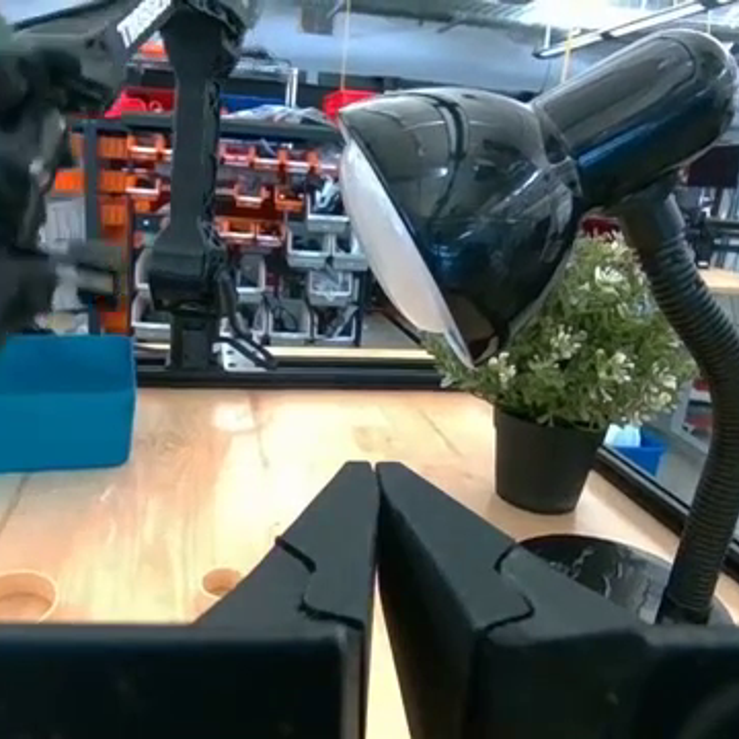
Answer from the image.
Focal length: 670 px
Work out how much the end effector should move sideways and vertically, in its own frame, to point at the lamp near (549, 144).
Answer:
8.8 cm right, 4.8 cm up
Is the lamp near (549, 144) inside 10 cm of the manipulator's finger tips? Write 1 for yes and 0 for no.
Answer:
0
